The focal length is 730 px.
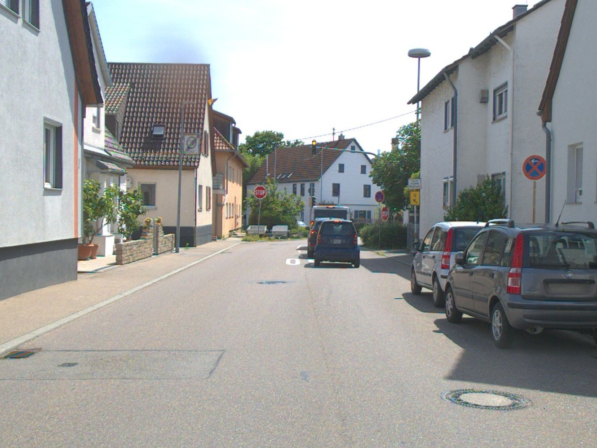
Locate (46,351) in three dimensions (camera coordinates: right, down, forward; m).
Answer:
(-2.97, 1.42, 8.60)

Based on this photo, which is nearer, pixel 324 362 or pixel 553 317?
pixel 324 362

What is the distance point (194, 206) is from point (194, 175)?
5.08 ft

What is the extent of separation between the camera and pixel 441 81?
2750cm

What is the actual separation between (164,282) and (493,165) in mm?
12691

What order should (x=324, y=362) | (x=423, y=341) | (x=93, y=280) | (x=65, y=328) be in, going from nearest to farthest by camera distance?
(x=324, y=362), (x=423, y=341), (x=65, y=328), (x=93, y=280)

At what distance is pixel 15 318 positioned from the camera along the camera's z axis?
1077 centimetres

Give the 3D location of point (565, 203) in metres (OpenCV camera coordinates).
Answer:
(5.67, -0.41, 15.30)

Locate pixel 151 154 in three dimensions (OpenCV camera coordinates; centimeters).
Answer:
(-750, -336, 3721)

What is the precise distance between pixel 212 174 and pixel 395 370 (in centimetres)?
3795

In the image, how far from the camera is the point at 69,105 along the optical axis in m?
15.9

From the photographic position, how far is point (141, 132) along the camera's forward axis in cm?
3804

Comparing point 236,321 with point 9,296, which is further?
point 9,296

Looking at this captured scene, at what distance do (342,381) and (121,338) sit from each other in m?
3.63

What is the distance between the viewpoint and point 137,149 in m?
37.5

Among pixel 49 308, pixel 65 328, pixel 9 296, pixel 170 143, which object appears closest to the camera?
pixel 65 328

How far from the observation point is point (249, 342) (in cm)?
905

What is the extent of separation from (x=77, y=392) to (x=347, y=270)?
16.1m

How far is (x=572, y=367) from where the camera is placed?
7.79 metres

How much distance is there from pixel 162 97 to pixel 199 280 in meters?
23.1

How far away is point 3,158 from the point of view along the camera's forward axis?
40.3 feet

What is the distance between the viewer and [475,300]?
1010cm

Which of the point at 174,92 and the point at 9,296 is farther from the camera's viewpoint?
the point at 174,92
